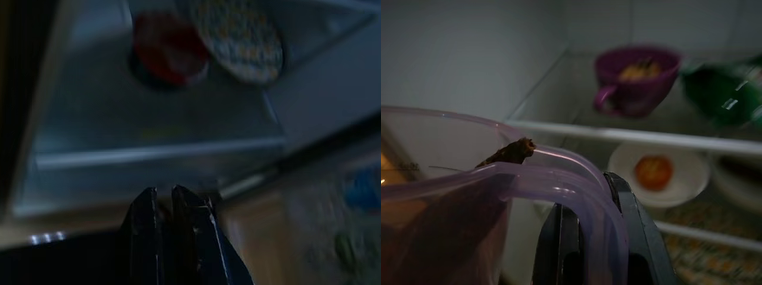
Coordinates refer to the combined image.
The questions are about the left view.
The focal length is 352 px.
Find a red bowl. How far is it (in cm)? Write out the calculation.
Pixel: (169, 44)
Edges: (148, 12), (190, 84)
Apparent size = √((190 - 148)² + (84 - 12)²) = 83 px
True size ≈ 11.9 cm
Depth = focal length × true size / apparent size = 352 × 11.9 / 83 = 50.5 cm
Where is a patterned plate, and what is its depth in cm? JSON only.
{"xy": [238, 32], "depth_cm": 55.4}
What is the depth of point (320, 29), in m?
0.53
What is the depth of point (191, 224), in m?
0.08
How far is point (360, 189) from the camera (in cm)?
42.1
